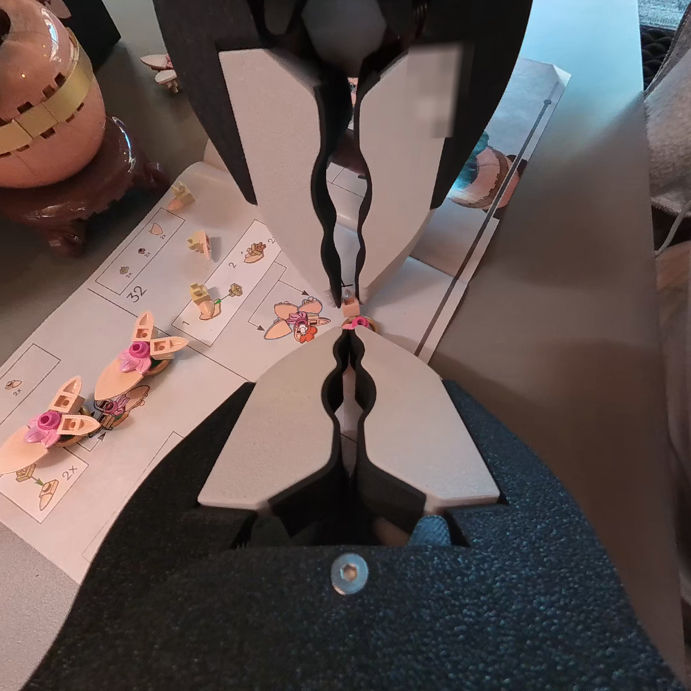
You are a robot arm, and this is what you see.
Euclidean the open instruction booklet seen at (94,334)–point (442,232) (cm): 19.0
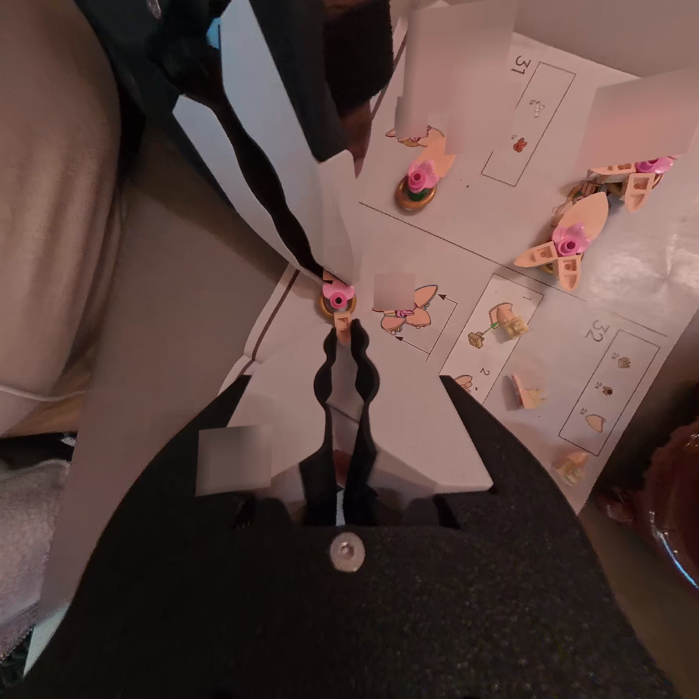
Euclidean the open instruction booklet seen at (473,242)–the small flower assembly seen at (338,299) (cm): 7.1
